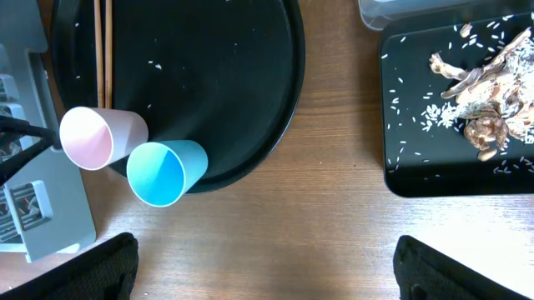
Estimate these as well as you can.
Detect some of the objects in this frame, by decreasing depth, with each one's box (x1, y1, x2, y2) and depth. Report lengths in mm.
- gray dish rack: [0, 0, 96, 262]; 396 mm
- wooden chopstick: [94, 0, 104, 108]; 383 mm
- wooden chopstick: [105, 0, 113, 109]; 372 mm
- light blue cup: [127, 141, 208, 208]; 353 mm
- round black tray: [51, 0, 305, 193]; 353 mm
- pink cup: [59, 107, 149, 171]; 346 mm
- black rectangular tray: [379, 1, 534, 198]; 315 mm

